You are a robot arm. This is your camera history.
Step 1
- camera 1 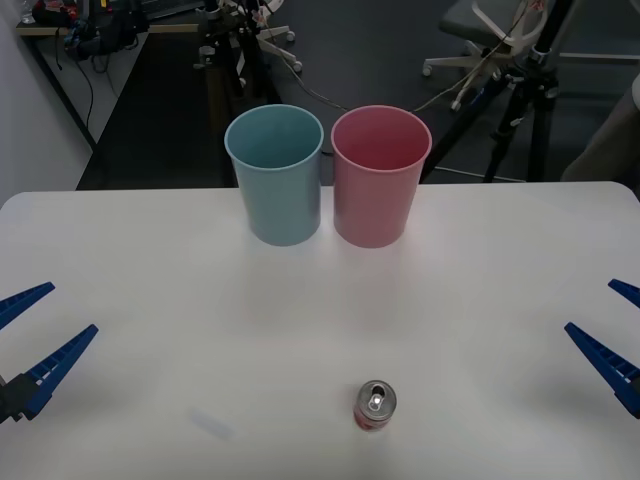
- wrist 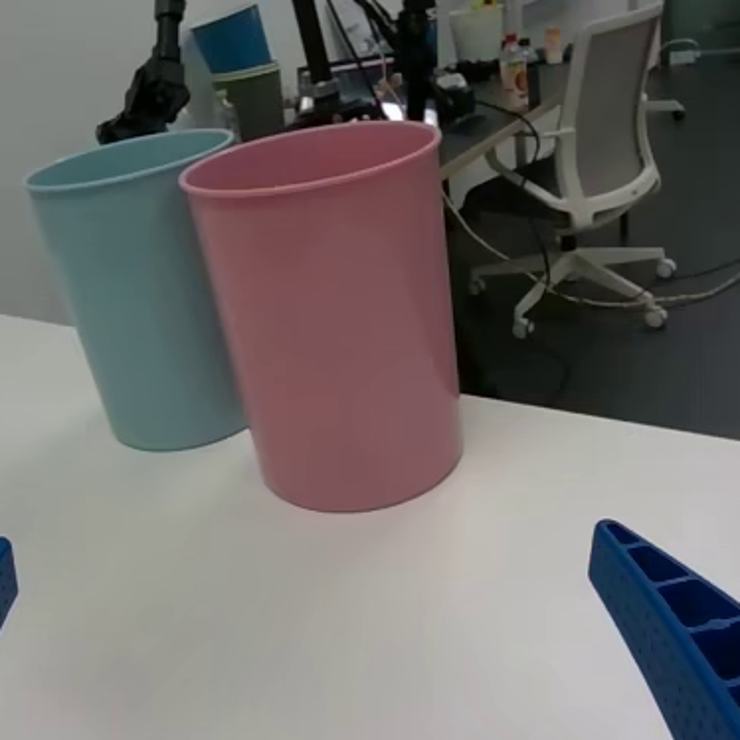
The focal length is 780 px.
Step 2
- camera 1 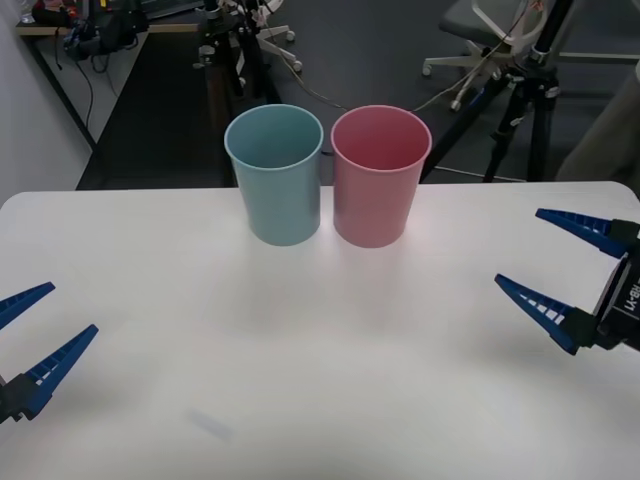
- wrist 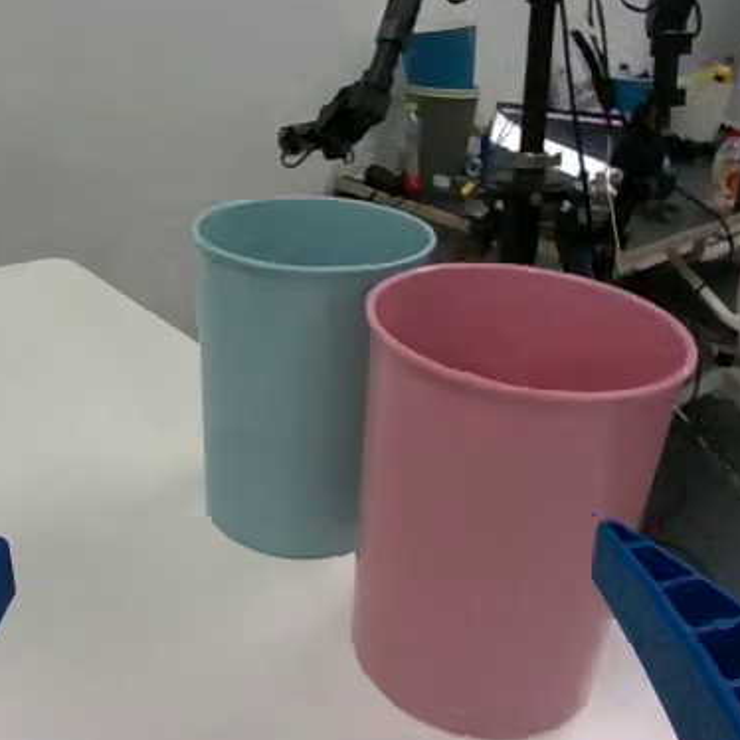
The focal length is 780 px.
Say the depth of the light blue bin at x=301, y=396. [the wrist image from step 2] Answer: That's 494 mm.
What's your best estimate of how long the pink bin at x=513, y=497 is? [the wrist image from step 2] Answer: Probably 265 mm.
